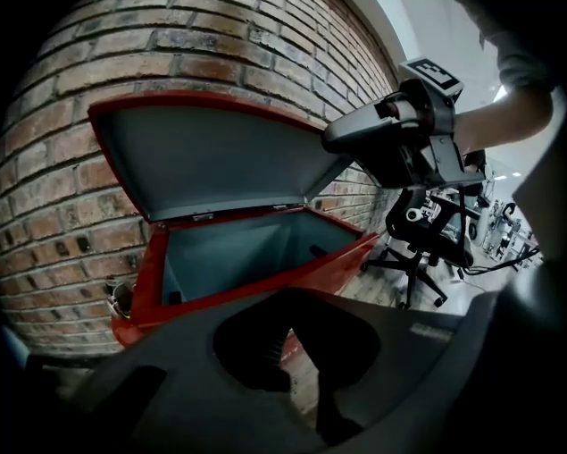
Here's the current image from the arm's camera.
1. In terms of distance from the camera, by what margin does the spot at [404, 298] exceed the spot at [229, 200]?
0.383 m
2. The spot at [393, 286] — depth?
0.723 m
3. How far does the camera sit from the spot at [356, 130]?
0.109 m
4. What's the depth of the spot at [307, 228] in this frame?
0.363 m
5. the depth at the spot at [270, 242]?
0.349 m
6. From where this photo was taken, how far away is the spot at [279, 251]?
0.380 m
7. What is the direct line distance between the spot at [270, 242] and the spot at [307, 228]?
0.106 m
